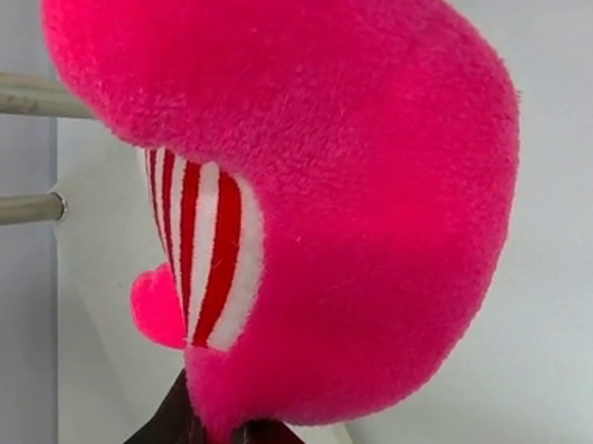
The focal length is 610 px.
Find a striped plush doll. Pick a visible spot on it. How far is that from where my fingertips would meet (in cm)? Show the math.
Where the fingertips would meet: pixel (219, 384), depth ≈ 14.9 cm
Striped plush doll: pixel (318, 116), depth ≈ 8.5 cm
Ahead = object depth - fingertip depth = 8.5 - 14.9 = -6.4 cm
Right of the fingertips ≈ 1.3 cm
Down from the fingertips ≈ -4.6 cm
Total distance = √(ahead² + right² + down²) = √((-6.4)² + 1.3² + (-4.6)²) = 8.0 cm
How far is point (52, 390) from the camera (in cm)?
78.3
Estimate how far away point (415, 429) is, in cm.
47.4
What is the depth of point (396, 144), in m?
0.088
